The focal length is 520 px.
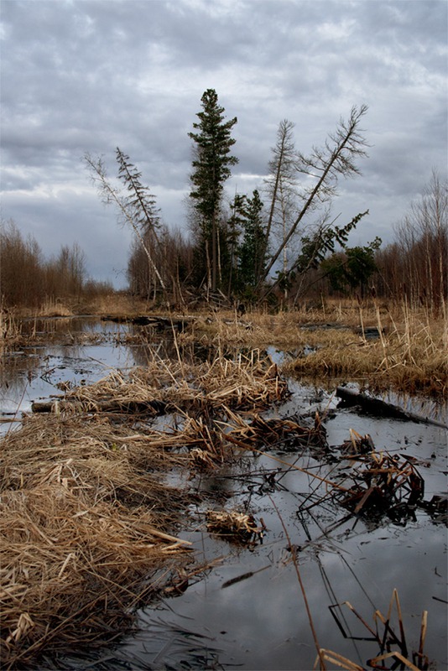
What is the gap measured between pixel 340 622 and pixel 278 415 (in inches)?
152

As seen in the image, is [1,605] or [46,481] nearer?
[1,605]

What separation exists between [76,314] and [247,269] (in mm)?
16559

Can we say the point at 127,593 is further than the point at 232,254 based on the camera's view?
No

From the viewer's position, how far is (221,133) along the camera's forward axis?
29.9 meters

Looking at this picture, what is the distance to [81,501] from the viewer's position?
3.30 m

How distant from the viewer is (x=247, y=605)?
2484 mm

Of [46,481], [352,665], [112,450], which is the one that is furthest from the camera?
[112,450]

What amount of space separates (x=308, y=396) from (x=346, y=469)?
3.17 metres

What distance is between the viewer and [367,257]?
2406 cm

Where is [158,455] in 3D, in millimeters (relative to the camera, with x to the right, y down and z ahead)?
(-577, 1061, 4617)

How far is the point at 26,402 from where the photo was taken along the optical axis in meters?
7.13

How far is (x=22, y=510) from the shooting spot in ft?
10.0

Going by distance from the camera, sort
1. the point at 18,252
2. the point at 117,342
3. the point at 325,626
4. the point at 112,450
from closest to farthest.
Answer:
the point at 325,626 < the point at 112,450 < the point at 117,342 < the point at 18,252

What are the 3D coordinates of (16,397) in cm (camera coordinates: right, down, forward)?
(-299, 90, 749)

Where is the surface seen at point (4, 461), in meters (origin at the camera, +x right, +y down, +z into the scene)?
(-1.68, 0.96, 3.97)

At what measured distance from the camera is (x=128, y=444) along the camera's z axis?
4.66 metres

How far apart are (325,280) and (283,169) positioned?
718 centimetres

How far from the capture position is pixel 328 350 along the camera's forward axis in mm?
10133

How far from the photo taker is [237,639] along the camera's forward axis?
225cm

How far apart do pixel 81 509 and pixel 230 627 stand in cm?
126

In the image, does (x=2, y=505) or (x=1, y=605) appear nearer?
(x=1, y=605)

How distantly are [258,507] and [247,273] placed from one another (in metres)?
38.7
